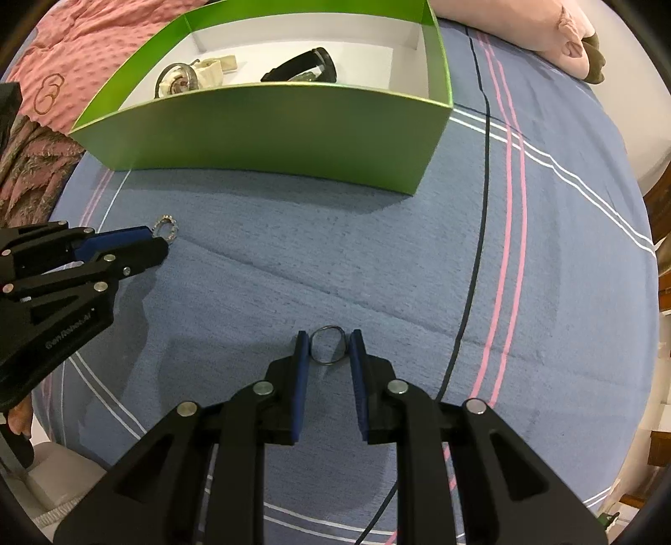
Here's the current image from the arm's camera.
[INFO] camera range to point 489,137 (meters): 0.159
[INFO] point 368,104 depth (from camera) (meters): 0.087
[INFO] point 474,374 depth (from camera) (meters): 0.123
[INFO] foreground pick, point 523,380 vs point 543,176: point 523,380
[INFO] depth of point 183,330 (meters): 0.137
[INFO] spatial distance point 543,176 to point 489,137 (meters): 0.058
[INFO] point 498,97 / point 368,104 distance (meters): 0.205
